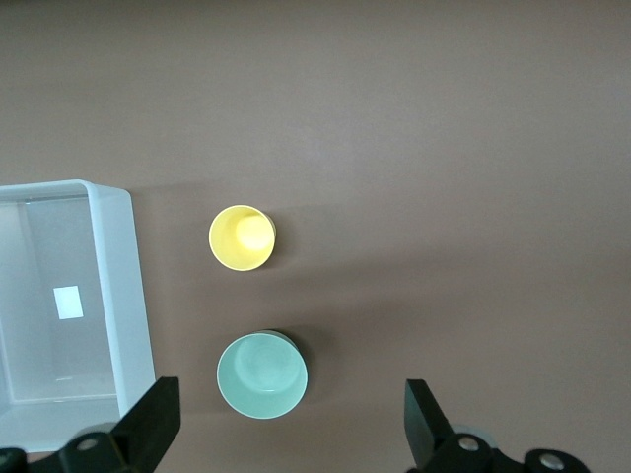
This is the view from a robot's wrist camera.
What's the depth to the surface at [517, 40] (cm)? 48.5 cm.
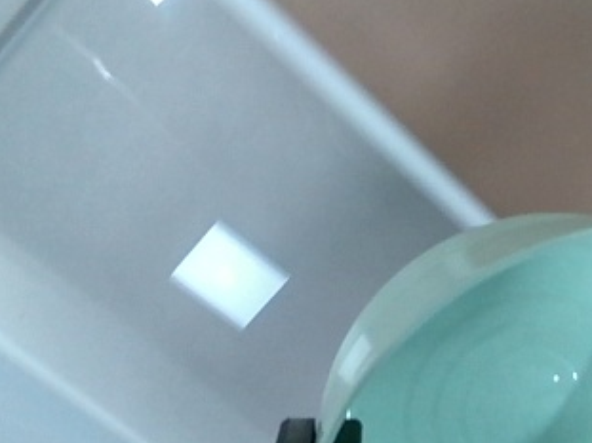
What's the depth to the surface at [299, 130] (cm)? 34.1 cm.
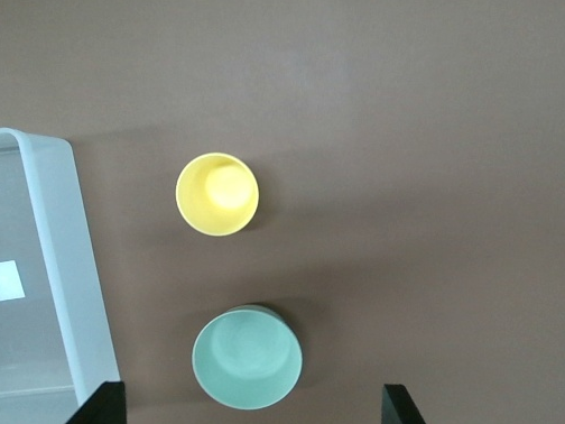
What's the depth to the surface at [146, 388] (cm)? 52.9 cm.
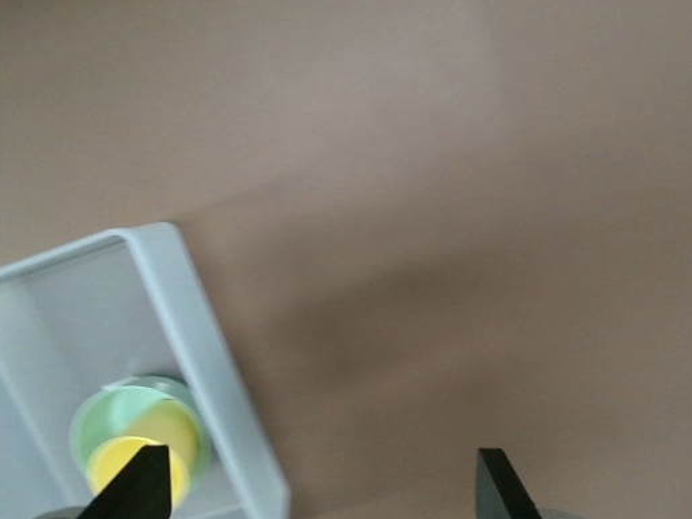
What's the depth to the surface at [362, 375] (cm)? 49.6 cm.
